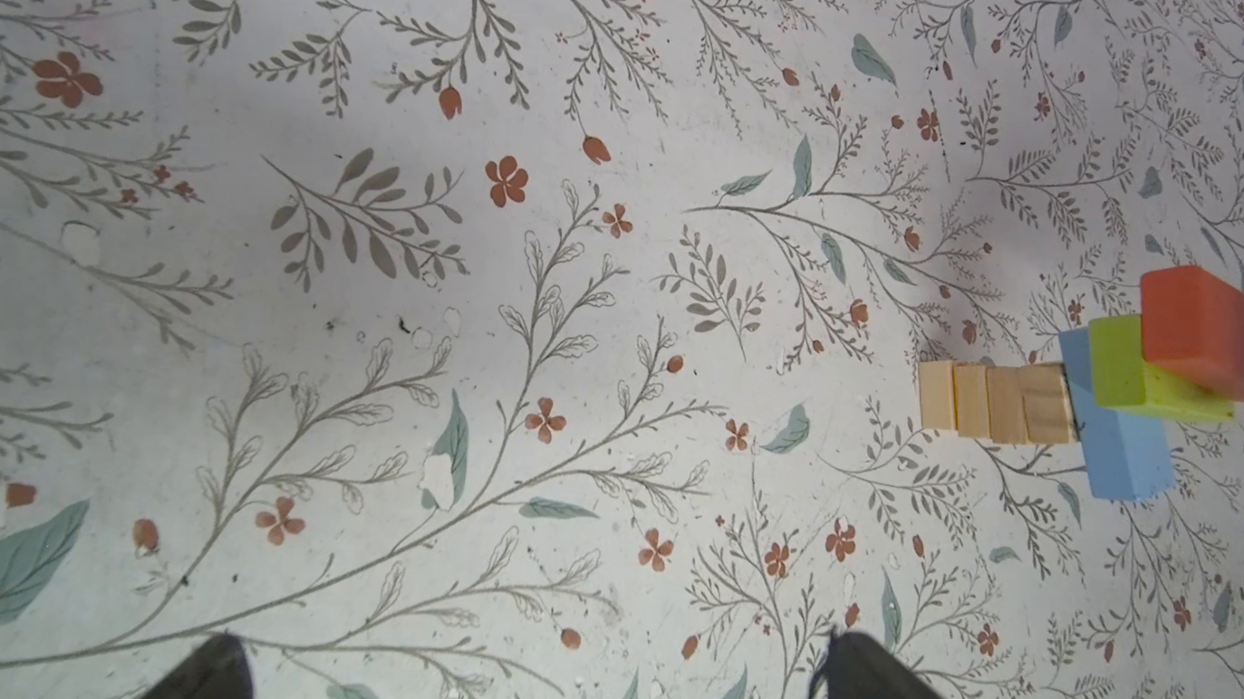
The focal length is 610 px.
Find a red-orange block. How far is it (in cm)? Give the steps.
Pixel: (1210, 333)
Edge pixels: (1195, 383), (1237, 290)
Size in the image = √((1237 - 1195)² + (383 - 290)²) = 102 px
True size ≈ 3.2 cm
Distance from the camera = focal length × true size / size in the image = 610 × 3.2 / 102 = 19.1 cm
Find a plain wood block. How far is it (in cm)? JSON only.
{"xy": [932, 370], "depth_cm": 28.4}
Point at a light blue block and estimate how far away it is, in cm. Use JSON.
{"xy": [1125, 446], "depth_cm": 22.2}
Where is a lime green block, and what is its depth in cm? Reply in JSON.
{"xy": [1132, 386], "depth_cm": 20.9}
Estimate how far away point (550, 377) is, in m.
0.21
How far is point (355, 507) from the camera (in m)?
0.18
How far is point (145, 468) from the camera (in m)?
0.17
